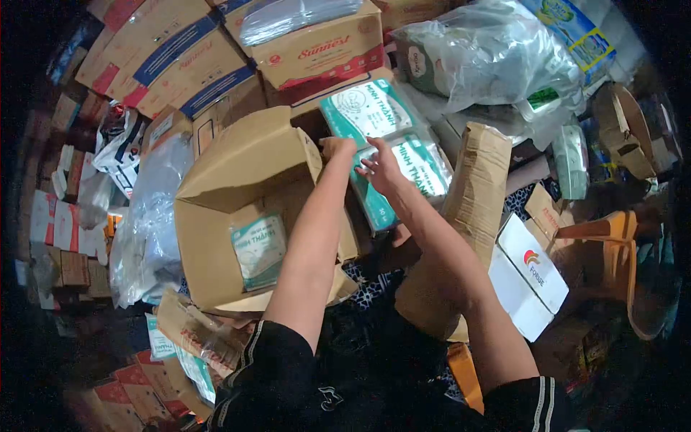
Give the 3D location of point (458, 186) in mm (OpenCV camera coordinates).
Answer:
(201, -59, 375)

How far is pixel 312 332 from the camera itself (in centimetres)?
21.3

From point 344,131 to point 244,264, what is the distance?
512 mm

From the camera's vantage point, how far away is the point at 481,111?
22.68 inches

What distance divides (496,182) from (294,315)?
0.377 meters

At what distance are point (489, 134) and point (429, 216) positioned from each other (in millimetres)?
208

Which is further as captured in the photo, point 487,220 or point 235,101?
point 235,101

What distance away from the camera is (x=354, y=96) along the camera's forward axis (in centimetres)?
54.9

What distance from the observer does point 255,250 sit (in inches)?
25.72

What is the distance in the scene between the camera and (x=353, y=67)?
545 millimetres

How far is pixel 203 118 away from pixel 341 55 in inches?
25.05

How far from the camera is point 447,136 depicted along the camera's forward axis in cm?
59.2

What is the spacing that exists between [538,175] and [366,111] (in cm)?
85.1

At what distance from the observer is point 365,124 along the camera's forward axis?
530mm

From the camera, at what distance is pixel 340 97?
1.822 ft

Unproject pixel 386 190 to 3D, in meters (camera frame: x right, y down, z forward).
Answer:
(0.066, -0.052, 0.403)

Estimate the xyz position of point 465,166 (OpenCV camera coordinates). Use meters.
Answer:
(0.212, -0.095, 0.360)

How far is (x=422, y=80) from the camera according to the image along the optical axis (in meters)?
0.575

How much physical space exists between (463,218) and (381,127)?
1.030 ft

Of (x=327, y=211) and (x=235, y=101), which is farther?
(x=235, y=101)
